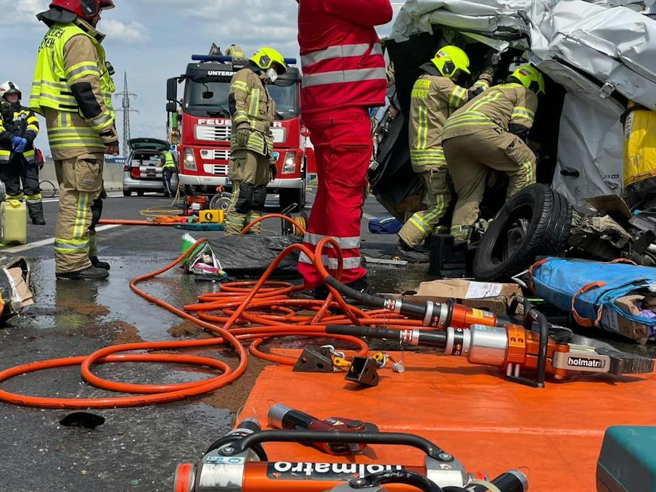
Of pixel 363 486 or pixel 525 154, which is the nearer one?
pixel 363 486

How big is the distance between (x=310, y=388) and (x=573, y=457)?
96cm

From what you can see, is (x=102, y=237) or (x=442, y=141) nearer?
(x=442, y=141)

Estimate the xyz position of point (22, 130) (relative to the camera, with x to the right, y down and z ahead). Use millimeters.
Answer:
(-4171, -1577, 10817)

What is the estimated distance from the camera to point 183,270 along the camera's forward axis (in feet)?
18.8

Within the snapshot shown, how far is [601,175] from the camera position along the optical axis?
19.7 ft

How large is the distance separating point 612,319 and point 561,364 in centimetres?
100

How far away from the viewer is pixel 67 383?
2831mm

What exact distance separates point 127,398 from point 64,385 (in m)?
0.34

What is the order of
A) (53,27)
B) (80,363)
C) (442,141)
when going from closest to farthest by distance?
(80,363) < (53,27) < (442,141)

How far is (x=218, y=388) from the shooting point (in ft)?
9.15

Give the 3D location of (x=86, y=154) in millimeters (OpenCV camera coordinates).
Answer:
(-1570, -601, 5145)

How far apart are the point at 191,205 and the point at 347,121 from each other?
24.2ft

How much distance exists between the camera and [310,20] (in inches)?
174

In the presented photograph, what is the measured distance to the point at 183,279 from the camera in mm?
5334

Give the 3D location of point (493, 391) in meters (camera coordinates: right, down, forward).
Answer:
(0.59, 0.51, 2.73)

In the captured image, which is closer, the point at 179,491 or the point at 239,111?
the point at 179,491

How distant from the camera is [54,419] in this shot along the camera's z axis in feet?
8.01

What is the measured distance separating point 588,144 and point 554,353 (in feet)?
12.4

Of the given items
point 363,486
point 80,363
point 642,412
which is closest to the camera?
point 363,486

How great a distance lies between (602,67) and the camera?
5.47 metres

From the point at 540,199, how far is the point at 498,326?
6.96 ft

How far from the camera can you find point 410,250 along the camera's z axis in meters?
7.25
